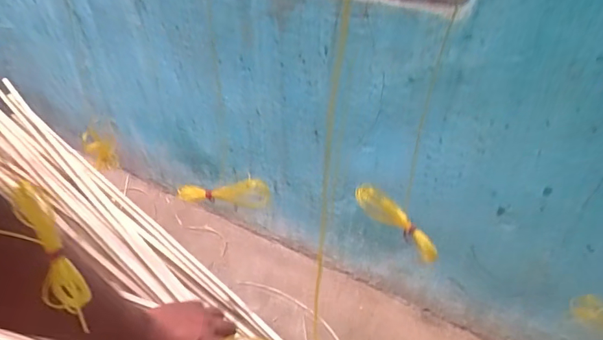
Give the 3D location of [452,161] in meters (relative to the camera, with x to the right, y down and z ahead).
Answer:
(0.230, -0.012, 0.673)

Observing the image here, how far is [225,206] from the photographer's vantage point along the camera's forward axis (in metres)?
1.053

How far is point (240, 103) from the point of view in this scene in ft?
2.731

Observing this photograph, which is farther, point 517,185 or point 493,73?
point 517,185

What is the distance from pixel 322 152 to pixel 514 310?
43.7cm

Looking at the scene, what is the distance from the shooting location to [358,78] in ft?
2.208

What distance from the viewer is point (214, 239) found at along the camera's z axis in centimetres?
105.0

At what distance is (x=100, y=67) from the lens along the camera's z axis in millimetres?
975

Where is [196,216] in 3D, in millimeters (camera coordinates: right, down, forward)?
(-261, 115, 1093)

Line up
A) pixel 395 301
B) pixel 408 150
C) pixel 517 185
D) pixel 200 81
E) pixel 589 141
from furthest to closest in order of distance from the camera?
pixel 395 301, pixel 200 81, pixel 408 150, pixel 517 185, pixel 589 141

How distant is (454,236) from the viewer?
30.30 inches

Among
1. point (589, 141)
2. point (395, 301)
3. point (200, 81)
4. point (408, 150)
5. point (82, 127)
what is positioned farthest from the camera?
point (82, 127)

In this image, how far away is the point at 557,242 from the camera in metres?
0.664

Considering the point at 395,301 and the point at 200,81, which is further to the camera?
the point at 395,301

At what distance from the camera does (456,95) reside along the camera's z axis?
60.8 cm

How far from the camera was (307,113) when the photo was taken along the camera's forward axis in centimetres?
76.7

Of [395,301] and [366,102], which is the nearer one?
[366,102]

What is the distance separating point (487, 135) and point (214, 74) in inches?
18.91

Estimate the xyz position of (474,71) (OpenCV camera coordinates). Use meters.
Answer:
(0.226, -0.129, 0.577)

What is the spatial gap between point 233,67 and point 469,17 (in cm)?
40.3

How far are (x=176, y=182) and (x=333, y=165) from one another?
47.4 cm

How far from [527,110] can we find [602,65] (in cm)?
9.5

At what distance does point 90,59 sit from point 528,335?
104.4cm
